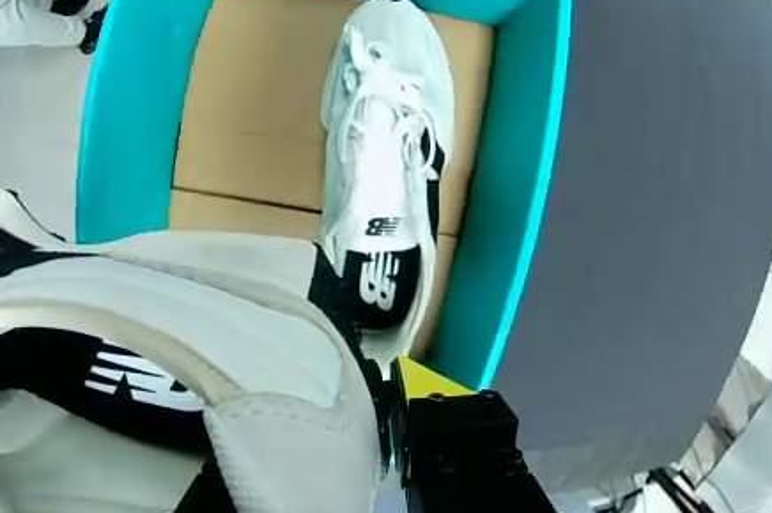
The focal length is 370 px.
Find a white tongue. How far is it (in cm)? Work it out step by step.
Location: (381, 223)
Endpoints: (380, 101), (380, 250)
Span in the image = 250 − 101 = 149 px
Actual span ≈ 9.6 cm
Distance from the camera = focal length × actual span / span in the image = 370 × 9.6 / 149 = 23.8 cm
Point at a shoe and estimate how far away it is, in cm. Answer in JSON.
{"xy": [390, 91], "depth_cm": 23.6}
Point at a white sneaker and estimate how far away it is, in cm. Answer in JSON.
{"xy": [216, 312], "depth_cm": 8.1}
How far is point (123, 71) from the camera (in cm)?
21.3
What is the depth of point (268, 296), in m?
0.095
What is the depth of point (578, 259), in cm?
35.7
